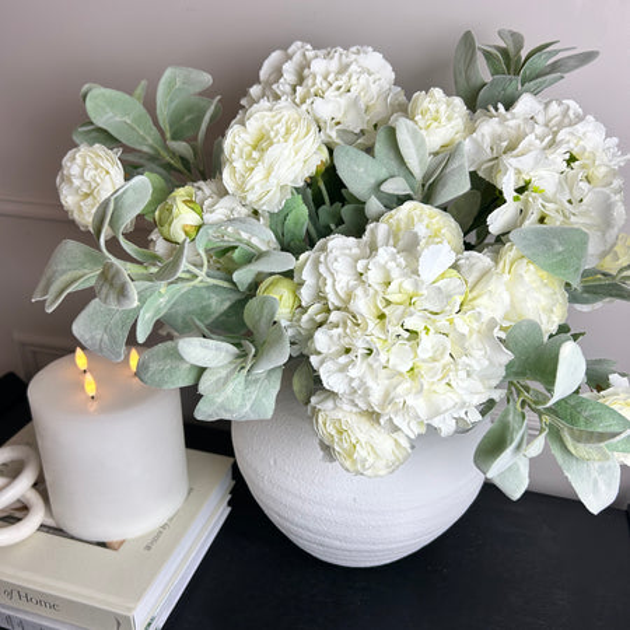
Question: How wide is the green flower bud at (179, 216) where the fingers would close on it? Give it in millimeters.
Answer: approx. 42 mm

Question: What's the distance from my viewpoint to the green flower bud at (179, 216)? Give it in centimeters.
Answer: approx. 92.1 cm

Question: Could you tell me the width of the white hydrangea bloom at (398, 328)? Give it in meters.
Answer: approx. 0.189 m

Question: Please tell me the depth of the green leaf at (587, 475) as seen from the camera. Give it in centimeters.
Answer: approx. 88.9 cm

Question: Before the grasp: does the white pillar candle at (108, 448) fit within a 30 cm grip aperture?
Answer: yes

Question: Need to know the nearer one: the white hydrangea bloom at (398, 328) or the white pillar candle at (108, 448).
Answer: the white hydrangea bloom

